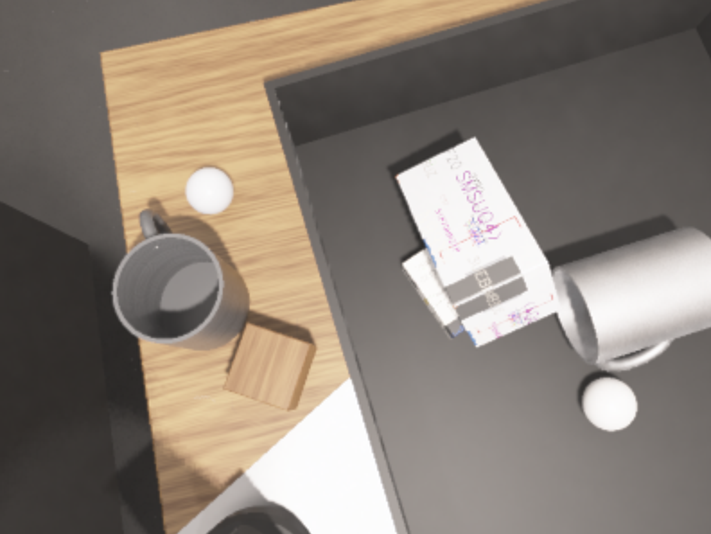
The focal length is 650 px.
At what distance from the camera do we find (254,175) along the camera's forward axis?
1.886 ft

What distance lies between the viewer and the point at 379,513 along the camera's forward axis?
1.708ft

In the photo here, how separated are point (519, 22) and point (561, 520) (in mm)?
384

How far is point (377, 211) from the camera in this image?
0.56m

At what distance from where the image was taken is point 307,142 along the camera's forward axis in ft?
1.89

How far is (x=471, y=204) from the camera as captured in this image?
453mm

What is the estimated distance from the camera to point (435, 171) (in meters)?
0.48

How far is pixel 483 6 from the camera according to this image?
597 mm

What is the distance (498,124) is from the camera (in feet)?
1.88

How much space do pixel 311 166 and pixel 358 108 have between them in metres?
0.07

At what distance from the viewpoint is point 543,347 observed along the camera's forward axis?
1.761 feet

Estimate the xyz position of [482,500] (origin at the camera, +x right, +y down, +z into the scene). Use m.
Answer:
(0.100, 0.183, 0.518)

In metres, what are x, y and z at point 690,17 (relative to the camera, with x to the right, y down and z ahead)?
(0.296, -0.221, 0.555)

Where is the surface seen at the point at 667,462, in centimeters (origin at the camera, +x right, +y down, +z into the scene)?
(24.8, 15.4, 51.8)
